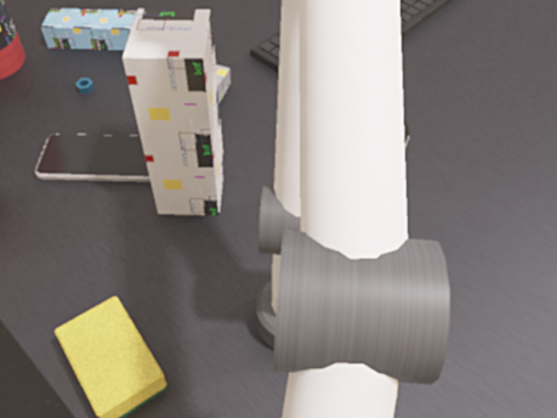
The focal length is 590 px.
In camera coordinates, the spot at (246, 126) has a depth of 0.72 meters.
The spot at (534, 404) is at a depth of 0.52 meters.
Checking the phone near (94, 158) against the sponge near (111, 361), the one with less depth is the sponge.
Of the spot at (164, 101) and the spot at (455, 276), the one with the larger depth is the spot at (455, 276).
The camera is separated from the spot at (128, 119) by 0.73 meters.
The range from the camera to the spot at (115, 373) is 0.49 meters.
The camera sees the spot at (253, 208) at a depth of 0.65 meters.
In the real scene, the spot at (128, 119) and the spot at (253, 208) are separated by 0.21 meters, point to point.
